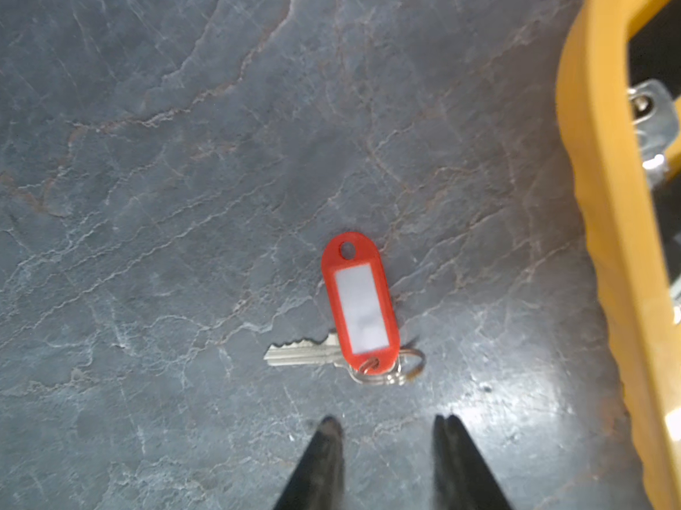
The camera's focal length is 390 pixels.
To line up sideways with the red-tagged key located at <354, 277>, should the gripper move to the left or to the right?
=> left
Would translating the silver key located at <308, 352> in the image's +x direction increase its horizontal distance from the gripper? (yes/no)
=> no
